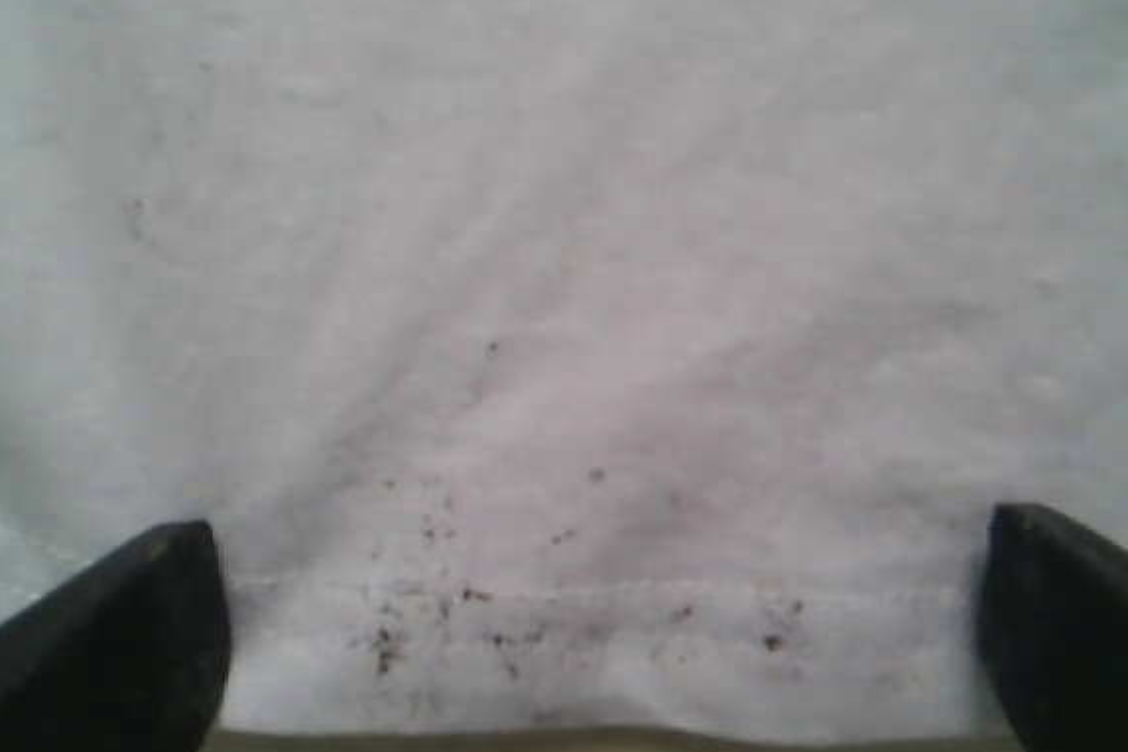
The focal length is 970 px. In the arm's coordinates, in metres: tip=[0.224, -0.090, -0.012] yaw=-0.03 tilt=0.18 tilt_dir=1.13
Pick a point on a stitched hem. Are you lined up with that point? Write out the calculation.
Stitched hem: at (611, 658)
Spot straight below the gripper: (601, 584)
Offset right in the picture ≈ 0.000 m
Offset up in the picture ≈ -0.008 m
Picture right, in the arm's axes = (cos(yaw), sin(yaw)) = (cos(-0.03), sin(-0.03)) = (1.000, -0.030)
Picture up, in the arm's axes = (-sin(yaw), cos(yaw)) = (0.030, 1.000)
Move = offset right * picture right + offset up * picture up = 0.000 * (1.000, -0.030) + (-0.008) * (0.030, 1.000) = (0.000, -0.008) m
New position = tip + move = (0.224, -0.090) + (0.000, -0.008) = (0.224, -0.098) m
Distance to move = sqrt(0.000^2 + (-0.008)^2) = 0.008 m
Lined up (within 0.02 m)? 0.008 < 0.02, so yes
